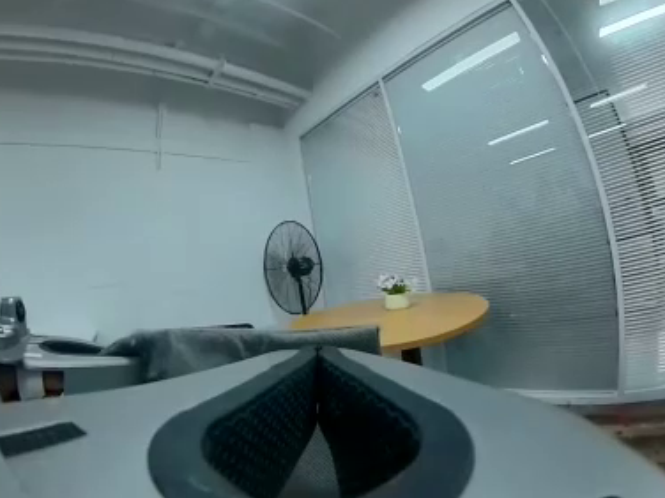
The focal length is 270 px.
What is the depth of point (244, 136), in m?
2.58
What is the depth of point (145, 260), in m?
1.80
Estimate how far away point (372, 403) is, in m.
0.07
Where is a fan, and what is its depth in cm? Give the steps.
Position in the image: (290, 264)
Edge pixels: (264, 267), (321, 267)
Size in the image = 321 - 264 = 57 px
Real size ≈ 47.3 cm
Depth = focal length * real size / size in the image = 270 * 47.3 / 57 = 224.1 cm
